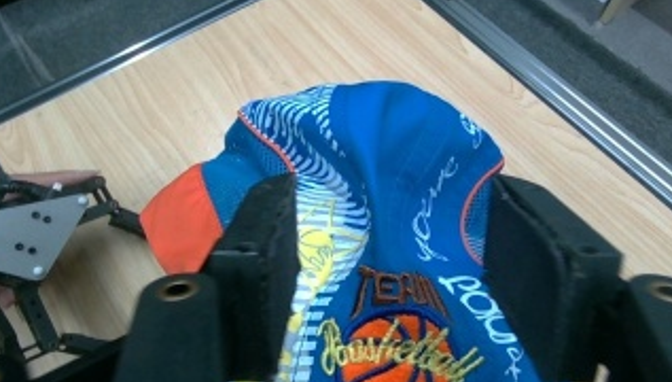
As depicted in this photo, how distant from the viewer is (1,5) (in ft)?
4.288

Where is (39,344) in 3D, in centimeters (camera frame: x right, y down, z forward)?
(-21.2, 11.0, 33.8)

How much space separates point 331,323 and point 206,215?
0.086 meters

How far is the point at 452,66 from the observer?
20.04 inches

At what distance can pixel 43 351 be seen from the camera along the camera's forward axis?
1.099ft

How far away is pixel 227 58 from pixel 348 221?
1.391 feet

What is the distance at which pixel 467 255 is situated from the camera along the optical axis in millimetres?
181

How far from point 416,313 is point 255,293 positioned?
0.058 m

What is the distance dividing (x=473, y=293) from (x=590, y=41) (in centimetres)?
144.6

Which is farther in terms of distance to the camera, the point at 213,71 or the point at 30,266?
the point at 213,71

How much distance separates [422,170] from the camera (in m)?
0.168

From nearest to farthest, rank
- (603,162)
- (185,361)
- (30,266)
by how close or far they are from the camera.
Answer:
(185,361) < (30,266) < (603,162)

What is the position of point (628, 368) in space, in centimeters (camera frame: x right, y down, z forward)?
(4.0, 2.4, 6.2)

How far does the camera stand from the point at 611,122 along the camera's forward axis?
3.805 feet

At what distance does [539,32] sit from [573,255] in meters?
1.473

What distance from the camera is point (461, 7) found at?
1373mm

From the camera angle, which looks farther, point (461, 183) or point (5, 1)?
point (5, 1)

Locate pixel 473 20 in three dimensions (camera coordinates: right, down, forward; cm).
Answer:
(41.2, -50.9, 134.4)

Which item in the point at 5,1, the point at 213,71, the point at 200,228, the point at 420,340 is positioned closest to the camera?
the point at 420,340

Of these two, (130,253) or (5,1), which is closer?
(130,253)

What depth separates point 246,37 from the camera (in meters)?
0.533

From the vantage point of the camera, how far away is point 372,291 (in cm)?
11.8

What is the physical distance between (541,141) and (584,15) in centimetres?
114.8
